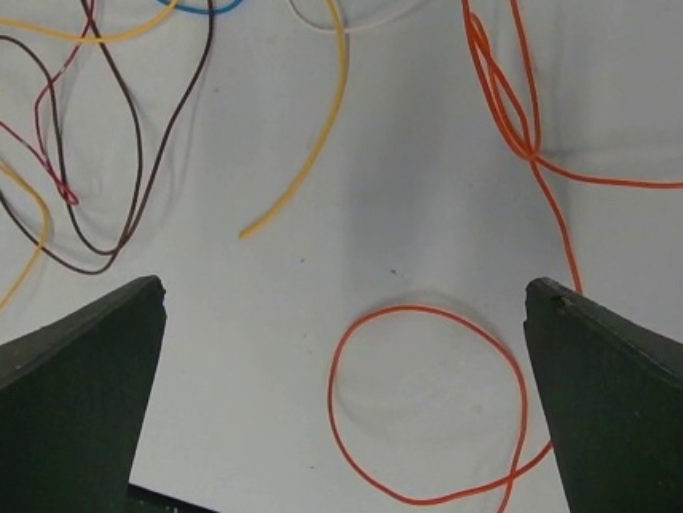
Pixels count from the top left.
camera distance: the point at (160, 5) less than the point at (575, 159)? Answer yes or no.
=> No
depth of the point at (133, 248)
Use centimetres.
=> Roughly 29.6 cm
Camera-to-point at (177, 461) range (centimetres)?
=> Roughly 31.3 cm
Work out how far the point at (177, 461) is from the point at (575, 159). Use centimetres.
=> Roughly 23.2 cm
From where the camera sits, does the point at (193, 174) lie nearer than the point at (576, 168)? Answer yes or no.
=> No
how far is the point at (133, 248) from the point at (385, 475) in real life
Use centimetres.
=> Roughly 15.5 cm
